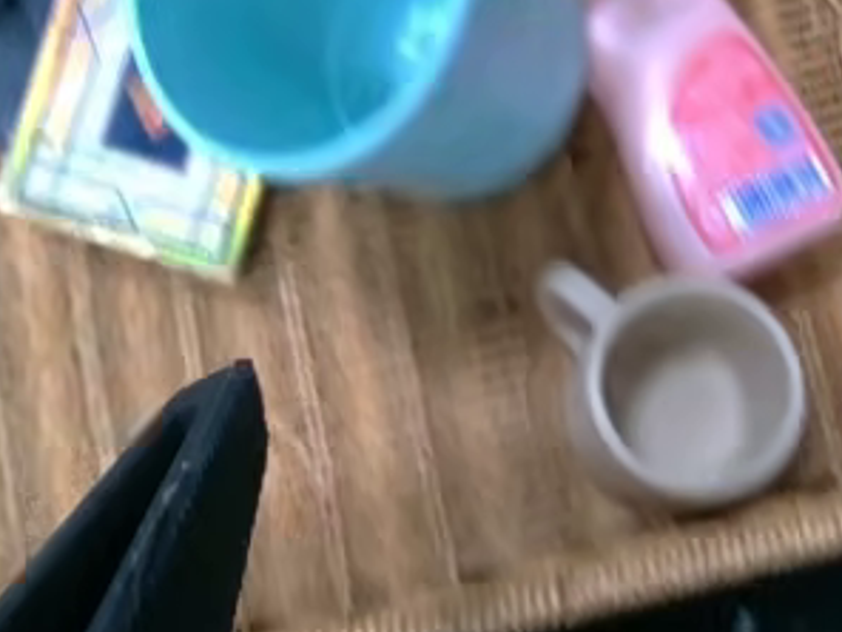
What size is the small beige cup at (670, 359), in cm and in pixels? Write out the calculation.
Physical size ≈ 5.6 cm
Opposite edges: (654, 503), (680, 276)
Apparent size = √((680 - 654)² + (503 - 276)²) = 228 px
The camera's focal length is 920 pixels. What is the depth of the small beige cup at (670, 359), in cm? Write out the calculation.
Distance = focal length × physical size / apparent size = 920 × 5.6 / 228 = 22.6 cm
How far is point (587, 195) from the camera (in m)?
0.27
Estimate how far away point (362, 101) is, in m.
0.22
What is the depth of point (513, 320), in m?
0.27
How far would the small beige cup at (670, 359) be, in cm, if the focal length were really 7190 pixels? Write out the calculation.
Distance = focal length × physical size / apparent size = 7190 × 5.6 / 228 = 176.6 cm
